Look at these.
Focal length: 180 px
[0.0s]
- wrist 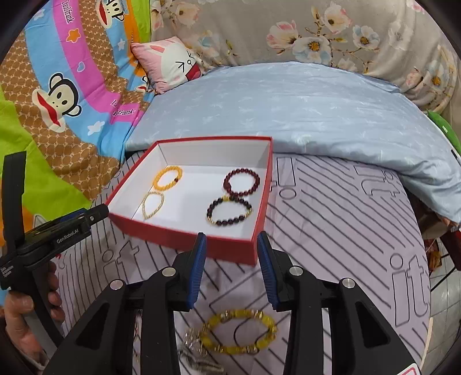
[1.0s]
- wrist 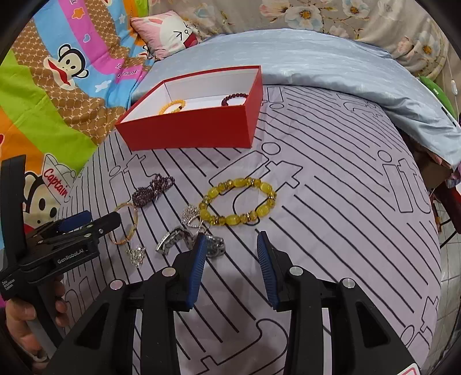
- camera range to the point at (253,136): 0.239 metres
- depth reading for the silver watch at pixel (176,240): 0.178 metres
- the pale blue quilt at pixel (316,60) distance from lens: 0.360 metres
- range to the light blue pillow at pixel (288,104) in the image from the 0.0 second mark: 0.425 metres
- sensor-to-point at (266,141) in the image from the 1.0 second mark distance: 0.237 metres
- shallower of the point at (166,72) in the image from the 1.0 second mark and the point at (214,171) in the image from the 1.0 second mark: The point at (214,171) in the image from the 1.0 second mark
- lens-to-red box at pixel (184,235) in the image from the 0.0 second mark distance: 0.176 metres
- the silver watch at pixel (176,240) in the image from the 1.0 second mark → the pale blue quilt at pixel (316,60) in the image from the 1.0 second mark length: 0.553 metres
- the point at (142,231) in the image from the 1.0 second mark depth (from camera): 0.194 metres
